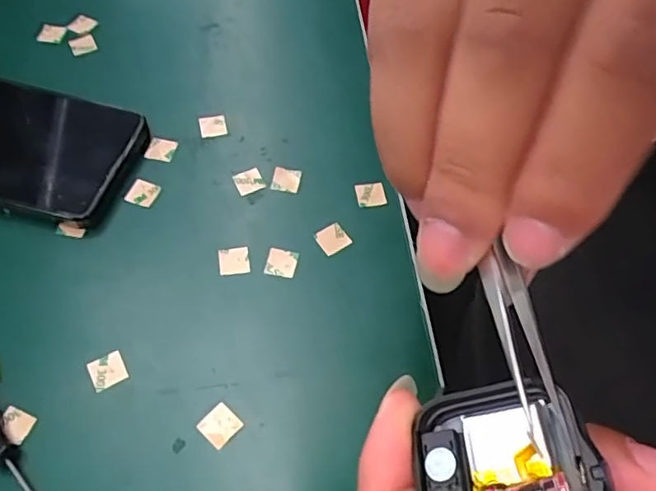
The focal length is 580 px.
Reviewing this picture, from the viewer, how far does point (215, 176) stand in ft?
1.06

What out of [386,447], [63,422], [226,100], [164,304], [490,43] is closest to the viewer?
[490,43]

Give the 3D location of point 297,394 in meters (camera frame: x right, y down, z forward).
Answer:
(-0.014, 0.068, 0.264)

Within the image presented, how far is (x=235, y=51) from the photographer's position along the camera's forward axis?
373mm

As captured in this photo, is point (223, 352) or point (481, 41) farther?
point (223, 352)

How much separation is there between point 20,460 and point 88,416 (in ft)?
0.10

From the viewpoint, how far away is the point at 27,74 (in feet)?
1.23

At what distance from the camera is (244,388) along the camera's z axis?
0.26 meters

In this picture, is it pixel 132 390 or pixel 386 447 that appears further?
pixel 132 390

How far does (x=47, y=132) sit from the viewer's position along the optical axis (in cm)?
32.0

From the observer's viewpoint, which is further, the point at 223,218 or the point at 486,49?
the point at 223,218

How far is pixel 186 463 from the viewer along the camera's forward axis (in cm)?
24.7

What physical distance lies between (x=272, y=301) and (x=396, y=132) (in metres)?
0.17

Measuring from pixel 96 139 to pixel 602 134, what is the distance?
0.28 m

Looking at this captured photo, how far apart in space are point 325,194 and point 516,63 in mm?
220

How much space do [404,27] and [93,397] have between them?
0.718 feet

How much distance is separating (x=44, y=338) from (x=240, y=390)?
0.10 m

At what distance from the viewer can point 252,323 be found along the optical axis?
28.0 centimetres

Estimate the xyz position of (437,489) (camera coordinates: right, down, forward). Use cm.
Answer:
(2.4, 5.4, 12.7)

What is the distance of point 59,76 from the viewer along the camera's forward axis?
37.6cm

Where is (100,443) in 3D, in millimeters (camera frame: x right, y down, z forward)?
(-98, 86, 250)

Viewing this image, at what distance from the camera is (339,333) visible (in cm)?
28.0

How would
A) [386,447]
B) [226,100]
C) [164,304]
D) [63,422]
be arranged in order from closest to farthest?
1. [386,447]
2. [63,422]
3. [164,304]
4. [226,100]
